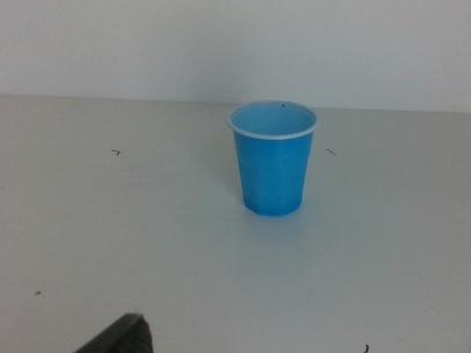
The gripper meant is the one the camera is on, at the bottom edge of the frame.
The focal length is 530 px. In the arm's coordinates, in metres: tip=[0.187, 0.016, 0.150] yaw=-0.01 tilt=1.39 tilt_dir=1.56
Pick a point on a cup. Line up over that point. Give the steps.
Cup: at (273, 157)
Where the gripper would land: below the picture
Offset right in the picture ≈ -0.018 m
Offset up in the picture ≈ 0.271 m
Picture right, in the arm's axes = (cos(yaw), sin(yaw)) = (cos(-0.01), sin(-0.01)) = (1.000, -0.010)
Picture up, in the arm's axes = (-sin(yaw), cos(yaw)) = (0.010, 1.000)
Move = offset right · picture right + offset up · picture up = -0.018 · (1.000, -0.010) + 0.271 · (0.010, 1.000) = (-0.015, 0.271) m
New position = tip + move = (0.187, 0.016) + (-0.015, 0.271) = (0.172, 0.287) m
Length of the move = √((-0.015)² + 0.271²) = 0.271 m
Lined up before moving (within 0.02 m)? 0.271 ≥ 0.02, so no
